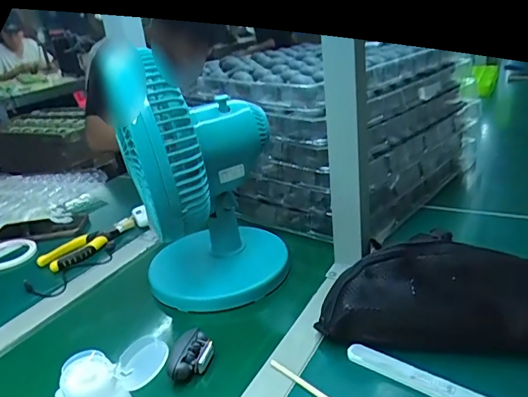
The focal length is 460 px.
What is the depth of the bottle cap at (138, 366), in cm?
37.2
